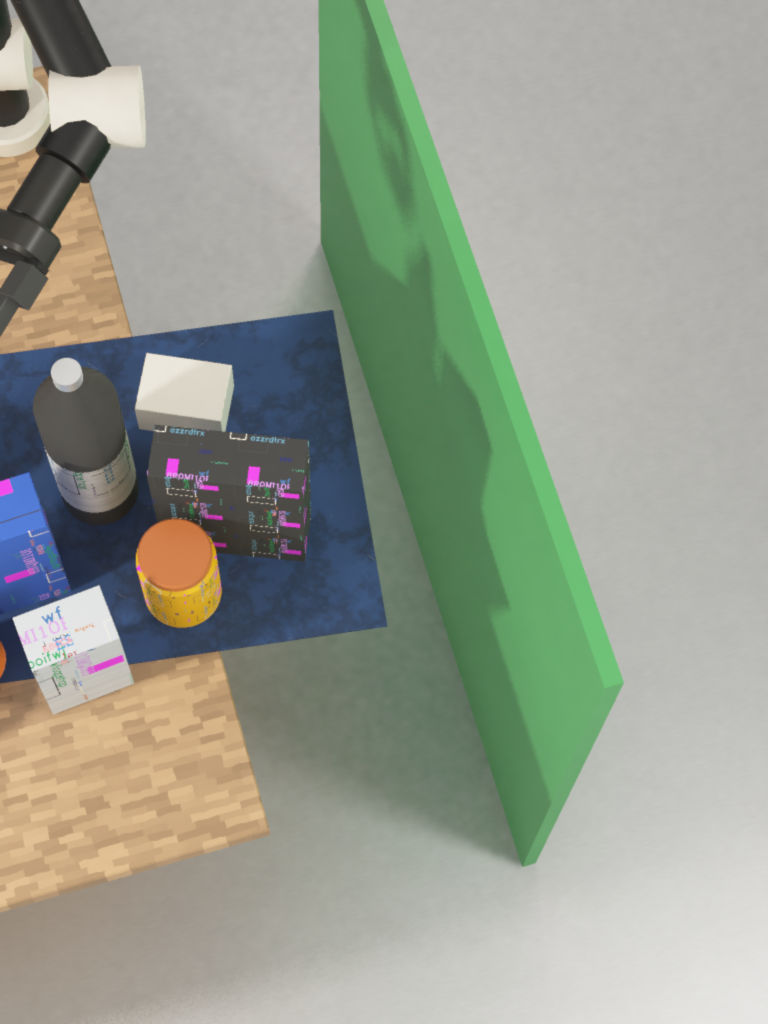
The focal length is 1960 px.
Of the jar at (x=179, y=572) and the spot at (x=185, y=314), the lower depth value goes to the jar at (x=179, y=572).
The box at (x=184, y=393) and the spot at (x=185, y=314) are 0.8 metres apart.
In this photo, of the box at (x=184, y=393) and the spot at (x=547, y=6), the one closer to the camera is the box at (x=184, y=393).
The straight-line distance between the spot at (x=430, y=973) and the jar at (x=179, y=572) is 0.9 metres.
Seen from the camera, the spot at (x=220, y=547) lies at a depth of 2.2 metres.
